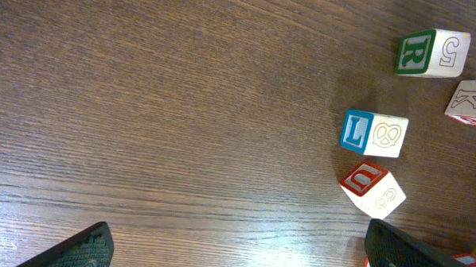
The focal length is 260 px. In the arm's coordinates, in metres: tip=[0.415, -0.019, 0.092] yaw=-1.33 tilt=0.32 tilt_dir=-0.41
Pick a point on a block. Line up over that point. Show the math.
Block: at (434, 48)
Going straight down, the gripper lands at: (212, 162)
Error right in the picture ≈ 0.149 m
Error up in the picture ≈ 0.083 m
Picture right, in the arm's axes = (cos(yaw), sin(yaw)) = (cos(-1.33), sin(-1.33)) = (0.238, -0.971)
Picture up, in the arm's axes = (-sin(yaw), cos(yaw)) = (0.971, 0.238)
Move = error right × picture right + error up × picture up = 0.149 × (0.238, -0.971) + 0.083 × (0.971, 0.238) = (0.116, -0.125) m
Goal = tip + move = (0.415, -0.019) + (0.116, -0.125) = (0.531, -0.144) m
Distance to move = √(0.116² + (-0.125)²) = 0.171 m
Lined up before moving (within 0.02 m)? 0.171 ≥ 0.02, so no
